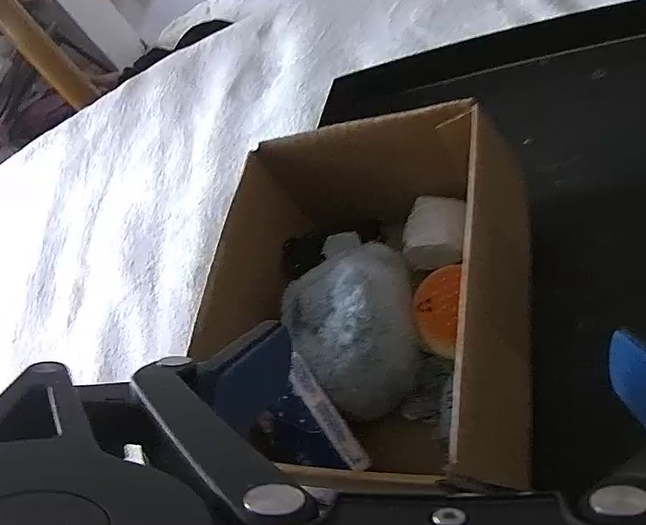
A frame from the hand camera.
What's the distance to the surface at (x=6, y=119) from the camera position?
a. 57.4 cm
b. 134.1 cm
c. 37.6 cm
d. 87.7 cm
b
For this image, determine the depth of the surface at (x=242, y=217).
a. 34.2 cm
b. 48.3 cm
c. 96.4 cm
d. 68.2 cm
a
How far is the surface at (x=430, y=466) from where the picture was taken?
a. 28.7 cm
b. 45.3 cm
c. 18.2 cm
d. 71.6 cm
a
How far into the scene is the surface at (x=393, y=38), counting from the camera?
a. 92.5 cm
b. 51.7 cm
b
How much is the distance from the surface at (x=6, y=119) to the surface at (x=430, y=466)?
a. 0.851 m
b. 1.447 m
b
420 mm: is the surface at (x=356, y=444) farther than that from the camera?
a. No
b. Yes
a
